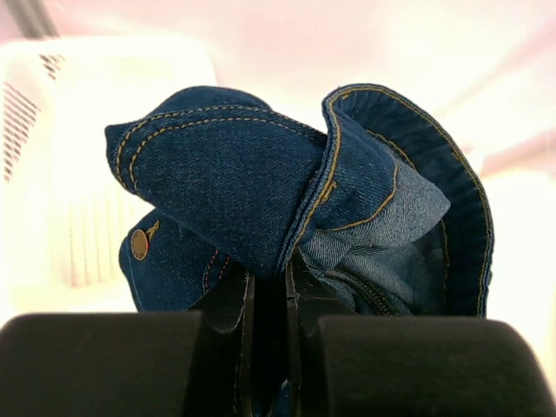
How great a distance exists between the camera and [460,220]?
0.17 m

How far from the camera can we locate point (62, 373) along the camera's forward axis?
0.101 feet

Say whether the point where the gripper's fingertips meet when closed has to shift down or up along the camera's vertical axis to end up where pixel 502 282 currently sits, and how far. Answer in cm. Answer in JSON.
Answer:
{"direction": "down", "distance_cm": 11.0}

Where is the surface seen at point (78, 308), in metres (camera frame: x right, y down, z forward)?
(-0.265, 0.128, 0.442)

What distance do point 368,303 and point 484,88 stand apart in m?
0.51

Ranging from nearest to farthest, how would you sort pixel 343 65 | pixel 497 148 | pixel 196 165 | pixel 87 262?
pixel 196 165 < pixel 87 262 < pixel 343 65 < pixel 497 148

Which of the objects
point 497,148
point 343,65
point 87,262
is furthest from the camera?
point 497,148

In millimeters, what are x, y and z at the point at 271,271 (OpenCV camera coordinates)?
(-2, 19, 106)

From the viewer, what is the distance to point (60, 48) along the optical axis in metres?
0.45

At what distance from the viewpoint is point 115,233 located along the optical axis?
0.48m

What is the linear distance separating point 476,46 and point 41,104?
60.6cm

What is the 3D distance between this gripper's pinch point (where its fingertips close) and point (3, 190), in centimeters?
38.3

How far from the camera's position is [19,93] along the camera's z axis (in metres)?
0.44

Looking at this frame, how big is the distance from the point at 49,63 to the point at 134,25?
126 mm

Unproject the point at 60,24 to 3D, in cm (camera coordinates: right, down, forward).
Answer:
(-32.2, -27.5, 49.2)

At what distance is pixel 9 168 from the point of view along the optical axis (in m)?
0.40

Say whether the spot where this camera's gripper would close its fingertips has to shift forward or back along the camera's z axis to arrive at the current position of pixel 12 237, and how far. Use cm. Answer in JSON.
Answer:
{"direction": "forward", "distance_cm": 23.0}

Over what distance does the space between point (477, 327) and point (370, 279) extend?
0.382ft

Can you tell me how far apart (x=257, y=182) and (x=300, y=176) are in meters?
0.01

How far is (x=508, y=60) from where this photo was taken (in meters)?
0.46

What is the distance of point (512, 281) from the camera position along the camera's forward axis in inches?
24.11

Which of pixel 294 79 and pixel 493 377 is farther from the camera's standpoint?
pixel 294 79

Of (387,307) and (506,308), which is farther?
(506,308)

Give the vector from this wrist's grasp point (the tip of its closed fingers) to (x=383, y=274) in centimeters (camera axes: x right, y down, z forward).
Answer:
(4.8, 0.9, 0.1)

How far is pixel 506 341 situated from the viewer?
3.3 centimetres

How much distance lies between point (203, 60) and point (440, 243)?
1.423 ft

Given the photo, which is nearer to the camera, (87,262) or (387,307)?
(387,307)
